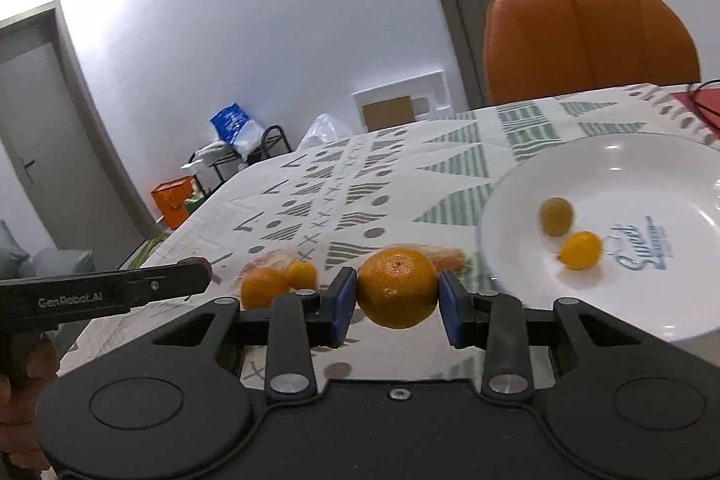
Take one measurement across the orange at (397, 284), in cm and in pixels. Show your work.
Real span ≈ 2.8 cm
Edges: (397, 248), (397, 328)
Span in pixels = 328 - 248 = 80 px
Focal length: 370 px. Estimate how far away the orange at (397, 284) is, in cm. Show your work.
Distance from the camera = focal length · real span / span in pixels = 370 · 2.8 / 80 = 12.9 cm
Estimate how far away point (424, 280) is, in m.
0.123
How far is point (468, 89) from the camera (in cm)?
168.8
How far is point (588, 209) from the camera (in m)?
0.254
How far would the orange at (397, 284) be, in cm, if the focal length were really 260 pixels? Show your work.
Distance from the camera = focal length · real span / span in pixels = 260 · 2.8 / 80 = 9.1 cm
